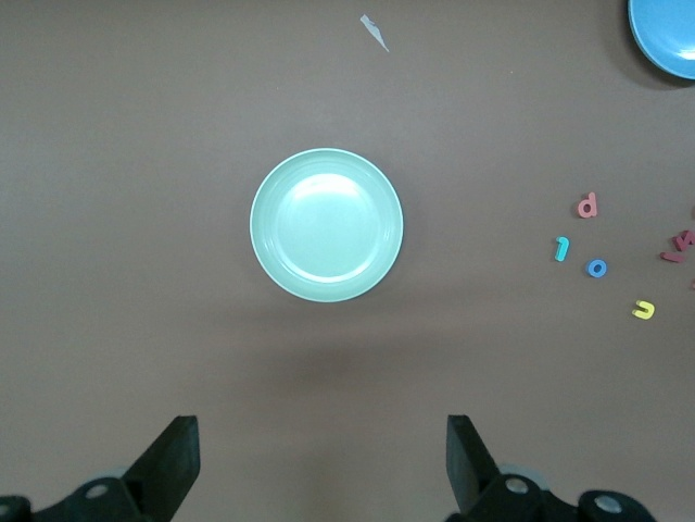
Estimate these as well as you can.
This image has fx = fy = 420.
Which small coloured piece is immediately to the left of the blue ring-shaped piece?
The light blue piece resembling a 1

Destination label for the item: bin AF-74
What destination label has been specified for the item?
Bin AF-74

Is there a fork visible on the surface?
No, there is no fork visible on the surface.

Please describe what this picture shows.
The picture shows a brownish-grey surface viewed from above, with a pale green plate near the centre, part of a blue dish at the upper right, several small colourful letter- or number-shaped pieces at the right, a small whitish scrap at the top, and two dark gripper fingers at the bottom.

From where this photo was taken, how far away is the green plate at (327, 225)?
22.1 in.

